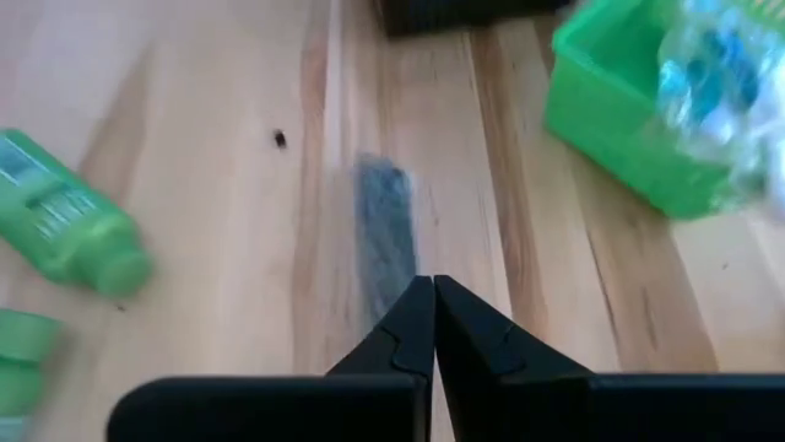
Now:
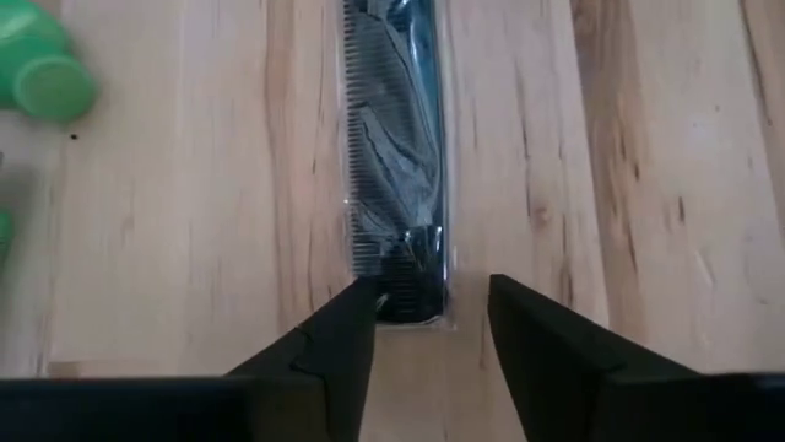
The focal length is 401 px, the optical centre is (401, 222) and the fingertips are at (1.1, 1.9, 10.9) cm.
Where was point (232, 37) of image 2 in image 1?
[268, 244]
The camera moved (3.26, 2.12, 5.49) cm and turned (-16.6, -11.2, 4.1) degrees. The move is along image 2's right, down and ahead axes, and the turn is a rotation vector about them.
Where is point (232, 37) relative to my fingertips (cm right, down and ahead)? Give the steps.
Match in image 1: (268, 244)
Lens distortion: small
Corrected for the turn = (268, 244) rotated by (16.6, 11.2, -4.1) degrees = (347, 134)
Disparity in x = 347 − 232 = 115 px
Pixels from centre = 347 − 401 = -54 px
Depth = (focal length × move right − pixels from centre × move ahead) / disparity = (401 × 3.26 − (-54) × 5.49) / 115 = (1307.26 − (-296.46)) / 115 = 1603.72 / 115 = 13.9 cm
Right of the camera = (x − centre x) × depth / focal length = (232 − 401) × 13.9 / 401 = -5.9 cm
Down from the camera = (y − centre y) × depth / focal length = (37 − 222) × 13.9 / 401 = -6.4 cm
Offset = (right, down, depth) − fingertips = (-5.9, -6.4, 13.9) − (1.1, 1.9, 10.9) = (-7.0, -8.3, 3.0) cm
Would the fingertips close on that exact spot? no
